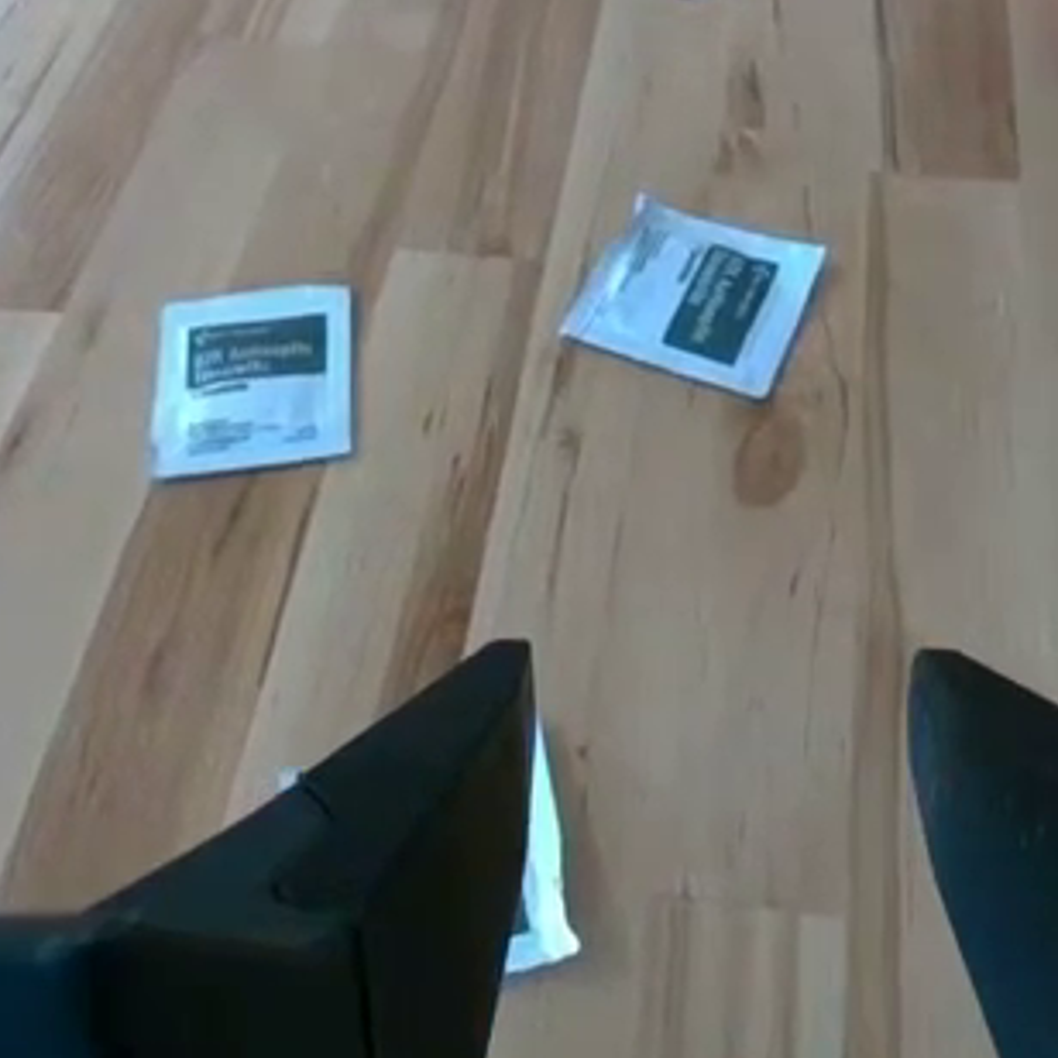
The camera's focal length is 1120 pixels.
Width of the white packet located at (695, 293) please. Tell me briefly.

About 58 millimeters across.

